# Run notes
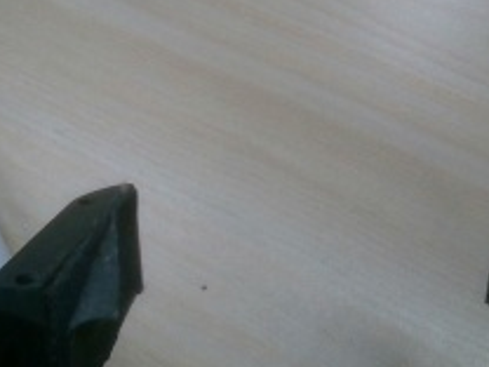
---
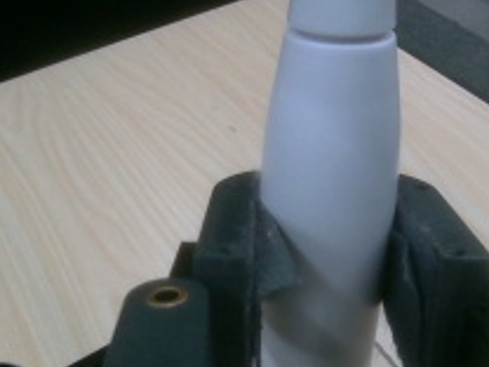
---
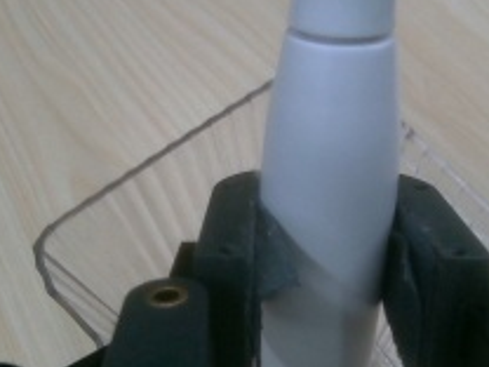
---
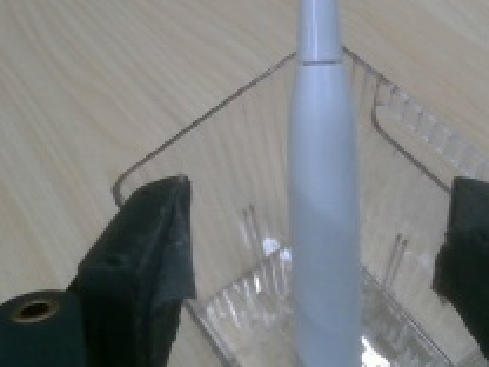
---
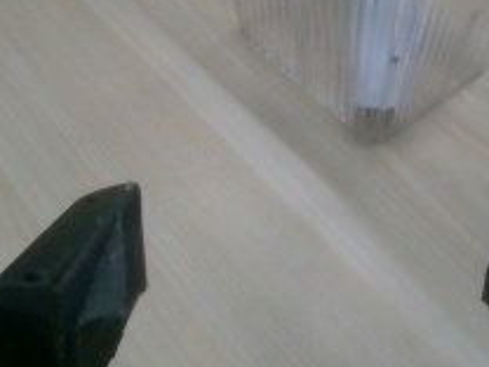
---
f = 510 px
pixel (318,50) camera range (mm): 202
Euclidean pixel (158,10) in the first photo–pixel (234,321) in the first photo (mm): 126
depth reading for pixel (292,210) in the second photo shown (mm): 85
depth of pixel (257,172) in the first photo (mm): 166
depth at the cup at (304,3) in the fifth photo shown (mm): 190
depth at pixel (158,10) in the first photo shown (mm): 203
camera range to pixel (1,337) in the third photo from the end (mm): 225
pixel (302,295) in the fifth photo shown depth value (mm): 184
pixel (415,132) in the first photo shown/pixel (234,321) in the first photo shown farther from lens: pixel (415,132) in the first photo shown
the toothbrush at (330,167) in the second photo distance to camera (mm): 81
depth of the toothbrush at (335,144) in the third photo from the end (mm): 79
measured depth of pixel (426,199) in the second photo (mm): 90
